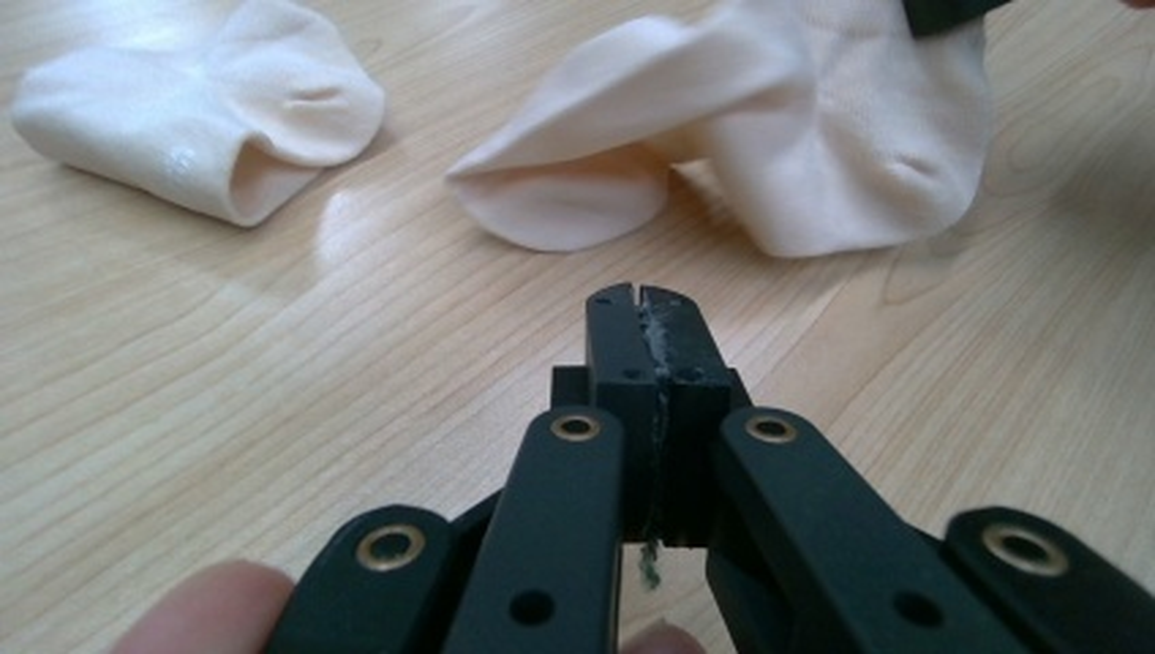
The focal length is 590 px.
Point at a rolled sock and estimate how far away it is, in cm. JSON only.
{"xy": [205, 115], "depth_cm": 17.0}
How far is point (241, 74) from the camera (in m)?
0.19
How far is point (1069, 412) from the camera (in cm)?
15.3
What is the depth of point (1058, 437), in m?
0.15
